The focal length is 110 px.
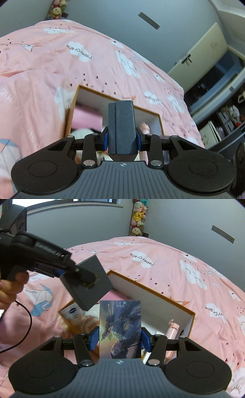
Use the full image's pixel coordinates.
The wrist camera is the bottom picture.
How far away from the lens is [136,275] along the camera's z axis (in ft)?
1.84

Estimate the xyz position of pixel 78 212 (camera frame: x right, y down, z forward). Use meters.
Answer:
(-0.535, -1.140, 1.058)

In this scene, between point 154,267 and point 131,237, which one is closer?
point 154,267

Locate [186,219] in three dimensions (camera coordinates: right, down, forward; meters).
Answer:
(1.070, -1.346, 1.262)

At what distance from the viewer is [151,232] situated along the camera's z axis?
1.82 m

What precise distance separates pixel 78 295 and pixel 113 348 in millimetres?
100

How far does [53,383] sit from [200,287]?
2.376 ft

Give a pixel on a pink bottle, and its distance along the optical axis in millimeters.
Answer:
(172, 329), 278 millimeters

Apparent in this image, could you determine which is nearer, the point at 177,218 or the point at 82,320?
the point at 82,320

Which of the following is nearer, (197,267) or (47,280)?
(47,280)

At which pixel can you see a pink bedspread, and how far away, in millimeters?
[168,268], 602 millimeters

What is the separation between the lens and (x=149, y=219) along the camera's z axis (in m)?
1.67

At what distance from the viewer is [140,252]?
695mm

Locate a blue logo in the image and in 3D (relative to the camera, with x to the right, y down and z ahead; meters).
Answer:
[71,312], at (-0.126, 0.026, 0.278)

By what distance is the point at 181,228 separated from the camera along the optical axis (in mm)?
1414

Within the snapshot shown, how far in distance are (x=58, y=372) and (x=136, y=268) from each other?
630 mm

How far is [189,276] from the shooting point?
58.5cm

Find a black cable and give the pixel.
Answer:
(31,321)

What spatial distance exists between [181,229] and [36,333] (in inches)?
84.81

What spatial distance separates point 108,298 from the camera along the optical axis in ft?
1.26

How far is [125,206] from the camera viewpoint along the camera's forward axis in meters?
1.48
